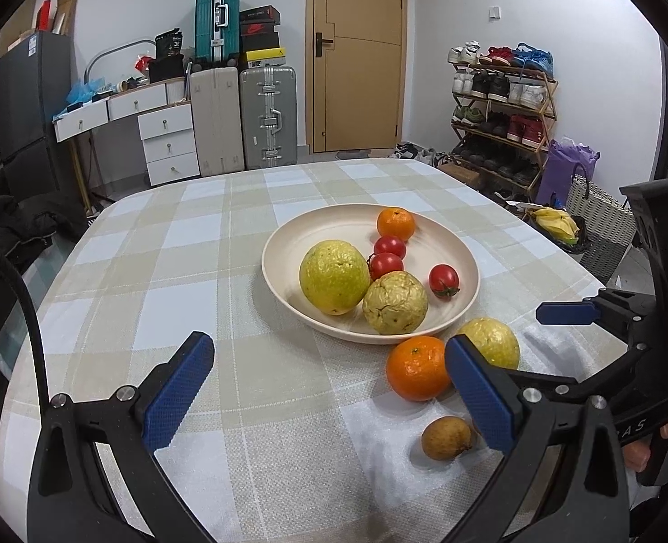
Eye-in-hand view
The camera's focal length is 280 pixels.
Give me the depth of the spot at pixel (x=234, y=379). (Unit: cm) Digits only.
19.6
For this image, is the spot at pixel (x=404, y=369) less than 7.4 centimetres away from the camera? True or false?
false
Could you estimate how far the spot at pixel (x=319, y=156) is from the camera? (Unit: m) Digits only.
2.442
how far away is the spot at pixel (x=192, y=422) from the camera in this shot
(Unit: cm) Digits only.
16.0
